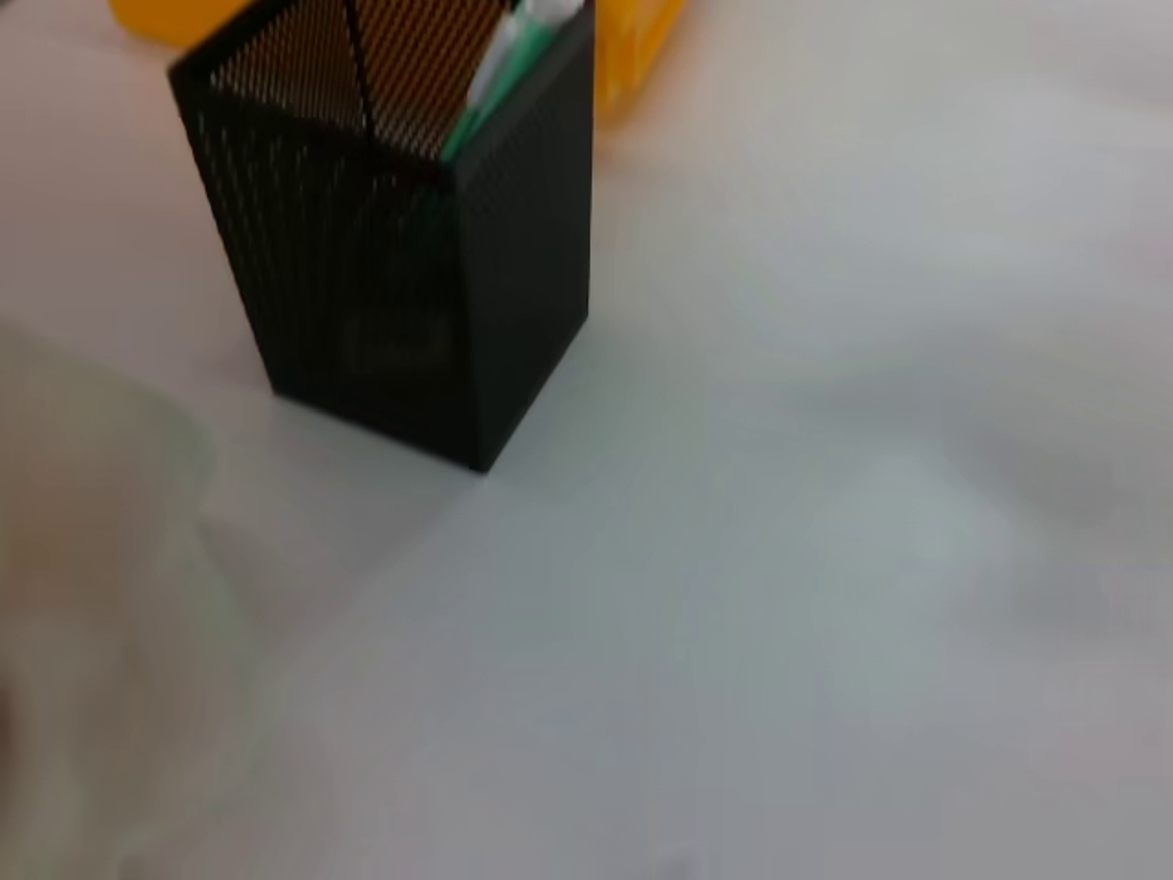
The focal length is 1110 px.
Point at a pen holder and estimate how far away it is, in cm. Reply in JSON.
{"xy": [413, 285], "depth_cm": 25.7}
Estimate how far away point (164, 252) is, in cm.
36.2
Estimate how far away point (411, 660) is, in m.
0.273
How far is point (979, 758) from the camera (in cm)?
25.9
